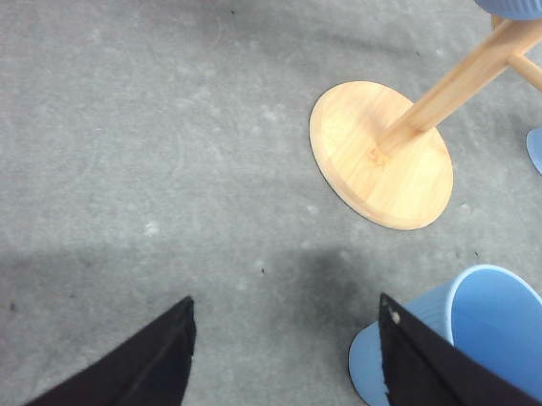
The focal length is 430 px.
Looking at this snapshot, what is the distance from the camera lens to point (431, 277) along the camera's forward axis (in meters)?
0.364

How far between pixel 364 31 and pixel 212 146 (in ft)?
0.832

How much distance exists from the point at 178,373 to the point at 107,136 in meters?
0.229

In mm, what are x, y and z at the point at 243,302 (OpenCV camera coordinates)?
(-18, 66, 288)

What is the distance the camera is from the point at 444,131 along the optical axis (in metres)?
0.459

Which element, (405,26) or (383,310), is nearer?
(383,310)

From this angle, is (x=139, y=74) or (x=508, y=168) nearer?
(x=139, y=74)

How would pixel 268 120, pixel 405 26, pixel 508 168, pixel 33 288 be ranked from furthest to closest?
pixel 405 26 > pixel 508 168 > pixel 268 120 > pixel 33 288

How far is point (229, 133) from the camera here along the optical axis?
0.344 metres

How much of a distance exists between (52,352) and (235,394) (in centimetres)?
10.4

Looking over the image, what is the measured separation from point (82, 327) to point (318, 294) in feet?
0.507

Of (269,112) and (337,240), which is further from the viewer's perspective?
(269,112)

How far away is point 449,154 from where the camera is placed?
0.447m

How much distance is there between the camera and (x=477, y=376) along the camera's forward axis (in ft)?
0.273

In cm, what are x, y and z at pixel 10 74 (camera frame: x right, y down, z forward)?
(-16.9, -8.4, 29.2)

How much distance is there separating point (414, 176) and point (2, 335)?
1.071 ft

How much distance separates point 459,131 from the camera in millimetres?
471

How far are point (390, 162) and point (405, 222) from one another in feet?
0.182

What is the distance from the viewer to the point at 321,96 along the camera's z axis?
39.8cm

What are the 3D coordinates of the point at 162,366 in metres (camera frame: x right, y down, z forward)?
(-0.024, 0.037, 0.098)

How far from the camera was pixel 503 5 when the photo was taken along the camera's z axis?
237mm

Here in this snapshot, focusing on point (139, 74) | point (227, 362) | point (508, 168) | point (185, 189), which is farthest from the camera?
point (508, 168)

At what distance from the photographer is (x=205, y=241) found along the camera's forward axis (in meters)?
0.296
